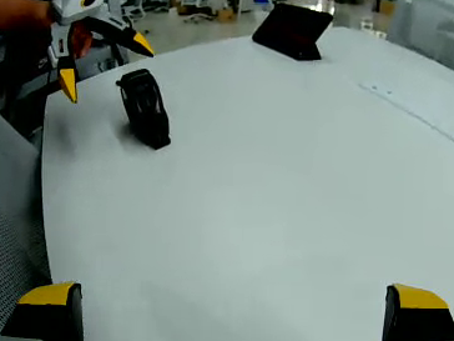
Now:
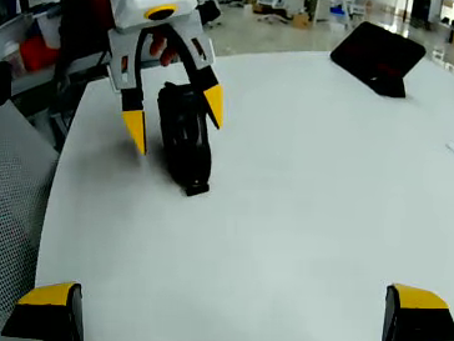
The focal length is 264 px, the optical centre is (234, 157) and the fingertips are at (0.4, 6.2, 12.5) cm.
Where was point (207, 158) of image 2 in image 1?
[165, 120]
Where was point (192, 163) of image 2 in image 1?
[154, 124]
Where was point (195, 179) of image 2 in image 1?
[158, 135]
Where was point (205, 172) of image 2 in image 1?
[165, 130]
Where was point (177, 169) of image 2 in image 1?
[143, 133]
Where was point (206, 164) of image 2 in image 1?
[165, 124]
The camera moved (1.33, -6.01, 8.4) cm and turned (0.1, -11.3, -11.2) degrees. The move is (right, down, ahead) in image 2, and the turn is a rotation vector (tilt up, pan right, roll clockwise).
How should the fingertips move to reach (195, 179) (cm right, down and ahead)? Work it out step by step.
Match in image 1: (158, 135)
Lens distortion: small
Without the rotation = (158, 135) rotated by (-0.1, 11.3, 11.2) degrees = (217, 127)
Parallax in y = 127 - 179 = -52 px
Pixels from centre = 127 - 157 = -30 px
Depth = (focal length * move down - pixels from centre * move ahead) / parallax = (264 * (-6.01) - (-30) * 8.4) / (-52) = (-1586.64 - (-252)) / (-52) = -1334.64 / (-52) = 25.7 cm
Right of the camera = (x - centre x) * depth / focal length = (195 - 234) * 25.7 / 264 = -3.8 cm
Down from the camera = (y - centre y) * depth / focal length = (179 - 157) * 25.7 / 264 = 2.1 cm
From the fingertips = (right, down, depth) - fingertips = (-3.8, 2.1, 25.7) - (0.4, 6.2, 12.5) = (-4.2, -4.1, 13.2) cm
If I closed now, would that point be between the fingertips? no
